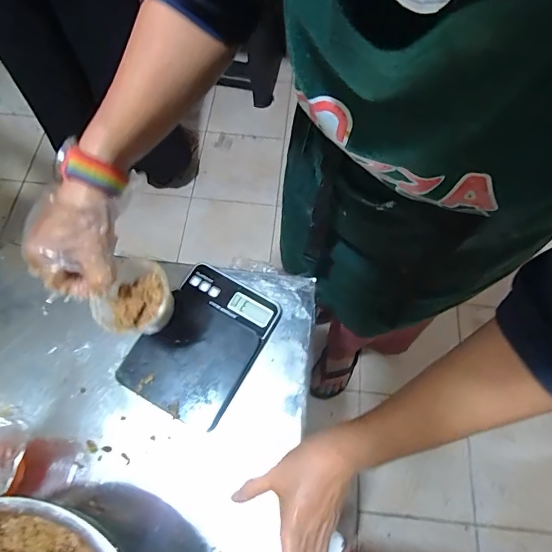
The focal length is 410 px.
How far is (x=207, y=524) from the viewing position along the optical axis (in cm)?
43.4

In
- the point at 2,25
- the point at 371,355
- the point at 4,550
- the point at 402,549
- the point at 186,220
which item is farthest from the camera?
the point at 186,220

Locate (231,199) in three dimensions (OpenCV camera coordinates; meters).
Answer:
(-0.164, -0.281, 1.498)

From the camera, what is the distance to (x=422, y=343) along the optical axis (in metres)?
1.211

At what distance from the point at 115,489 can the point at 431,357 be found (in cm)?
97.8

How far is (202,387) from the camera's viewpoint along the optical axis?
45.8cm

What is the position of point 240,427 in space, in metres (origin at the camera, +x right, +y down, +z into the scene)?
(-0.042, 0.176, 0.473)

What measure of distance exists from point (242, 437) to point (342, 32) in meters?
0.419

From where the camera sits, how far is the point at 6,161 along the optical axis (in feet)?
4.865

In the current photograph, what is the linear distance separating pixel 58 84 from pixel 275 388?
93.8cm

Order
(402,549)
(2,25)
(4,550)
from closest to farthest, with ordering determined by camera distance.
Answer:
(4,550) < (2,25) < (402,549)

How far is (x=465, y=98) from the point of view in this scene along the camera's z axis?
191 millimetres

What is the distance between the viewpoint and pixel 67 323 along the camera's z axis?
518mm

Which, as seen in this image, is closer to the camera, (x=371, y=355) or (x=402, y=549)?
(x=402, y=549)

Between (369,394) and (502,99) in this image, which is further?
(369,394)

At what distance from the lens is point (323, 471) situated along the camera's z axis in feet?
1.141

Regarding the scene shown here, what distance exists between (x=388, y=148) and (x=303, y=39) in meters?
0.076

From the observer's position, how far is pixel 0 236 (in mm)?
1345

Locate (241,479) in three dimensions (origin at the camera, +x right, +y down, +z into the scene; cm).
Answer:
(-3.8, 22.5, 44.8)

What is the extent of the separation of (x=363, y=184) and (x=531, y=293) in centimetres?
17.7

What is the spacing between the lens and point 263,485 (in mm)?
363
